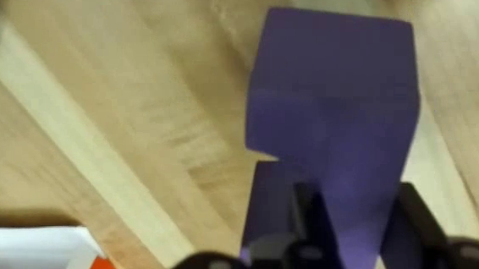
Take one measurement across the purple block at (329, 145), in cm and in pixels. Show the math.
True size: about 3.9 cm
Edge pixels: (246, 129), (405, 161)
Size in pixels = sqrt((405 - 246)^2 + (161 - 129)^2) = 162 px
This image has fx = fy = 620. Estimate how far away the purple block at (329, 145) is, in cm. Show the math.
Depth = focal length * true size / size in pixels = 620 * 3.9 / 162 = 14.9 cm
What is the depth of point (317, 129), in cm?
14.9
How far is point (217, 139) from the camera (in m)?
0.247
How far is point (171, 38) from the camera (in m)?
0.219
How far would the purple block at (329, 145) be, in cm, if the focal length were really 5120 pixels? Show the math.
Depth = focal length * true size / size in pixels = 5120 * 3.9 / 162 = 123.3 cm
